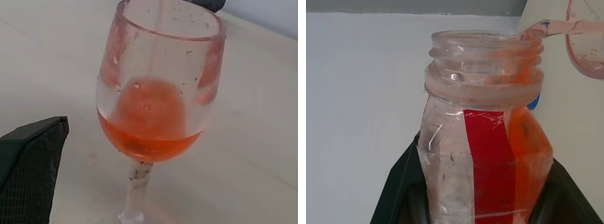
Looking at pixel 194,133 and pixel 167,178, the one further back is pixel 167,178.
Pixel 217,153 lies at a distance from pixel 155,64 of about 0.200 meters.
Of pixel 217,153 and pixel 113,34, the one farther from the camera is pixel 217,153.
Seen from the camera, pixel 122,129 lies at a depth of 0.213 meters.
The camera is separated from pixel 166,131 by 0.211 meters.
